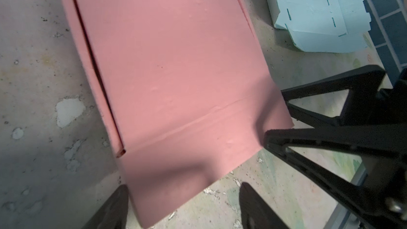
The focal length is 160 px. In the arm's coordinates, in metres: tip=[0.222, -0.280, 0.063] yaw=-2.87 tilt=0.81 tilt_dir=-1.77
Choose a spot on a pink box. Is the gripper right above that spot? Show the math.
Pink box: at (170, 68)
Going straight down, the gripper lands at: (176, 188)
Error right in the image: about -0.003 m
Error up in the image: about 0.074 m
Image right, in the arm's axes = (cos(yaw), sin(yaw)) = (cos(-2.87), sin(-2.87)) = (-0.963, -0.268)
Image up, in the arm's axes = (-sin(yaw), cos(yaw)) = (0.268, -0.963)
Move = error right * image right + error up * image up = -0.003 * (-0.963, -0.268) + 0.074 * (0.268, -0.963) = (0.023, -0.070) m
New position = tip + move = (0.222, -0.280) + (0.023, -0.070) = (0.245, -0.350) m
Distance to move = sqrt(0.023^2 + (-0.070)^2) = 0.074 m
Lined up (within 0.02 m)? 0.074 >= 0.02, so no
